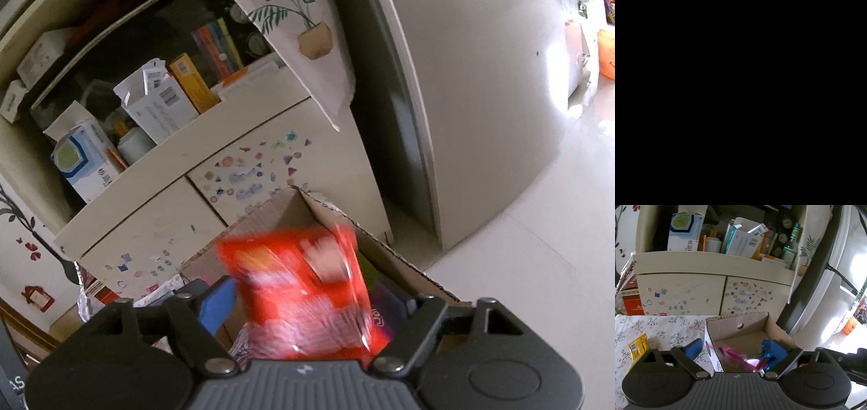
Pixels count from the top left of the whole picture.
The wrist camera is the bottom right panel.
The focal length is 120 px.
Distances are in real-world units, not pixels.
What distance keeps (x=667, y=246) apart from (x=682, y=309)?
199mm

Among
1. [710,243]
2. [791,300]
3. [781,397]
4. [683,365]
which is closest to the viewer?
[781,397]

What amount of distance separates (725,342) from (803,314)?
13.94 inches

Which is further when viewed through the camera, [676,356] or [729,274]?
[729,274]

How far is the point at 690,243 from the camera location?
241 mm

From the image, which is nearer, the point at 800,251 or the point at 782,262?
the point at 800,251

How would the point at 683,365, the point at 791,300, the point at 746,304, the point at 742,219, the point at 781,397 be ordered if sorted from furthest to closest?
the point at 791,300, the point at 746,304, the point at 742,219, the point at 683,365, the point at 781,397

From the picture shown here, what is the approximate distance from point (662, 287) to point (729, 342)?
0.781ft

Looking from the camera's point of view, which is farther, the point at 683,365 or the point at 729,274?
the point at 729,274

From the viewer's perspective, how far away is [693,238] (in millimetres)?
235

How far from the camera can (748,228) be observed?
0.229 meters

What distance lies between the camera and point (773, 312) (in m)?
0.459

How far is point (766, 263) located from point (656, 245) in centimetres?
33.9

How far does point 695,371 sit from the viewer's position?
2.46 inches

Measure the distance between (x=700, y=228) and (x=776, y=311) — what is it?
0.397 m

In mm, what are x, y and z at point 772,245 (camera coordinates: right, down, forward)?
(126, -242, 354)

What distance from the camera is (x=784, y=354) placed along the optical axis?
0.109 meters

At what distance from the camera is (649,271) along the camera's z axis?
0.752ft

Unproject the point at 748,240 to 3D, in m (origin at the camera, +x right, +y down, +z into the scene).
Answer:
(0.028, -0.181, 0.254)

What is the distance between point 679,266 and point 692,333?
0.596 ft

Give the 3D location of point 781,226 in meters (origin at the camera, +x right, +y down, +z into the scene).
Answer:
(0.160, -0.315, 0.317)

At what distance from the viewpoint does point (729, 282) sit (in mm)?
322

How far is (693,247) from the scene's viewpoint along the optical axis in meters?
0.249
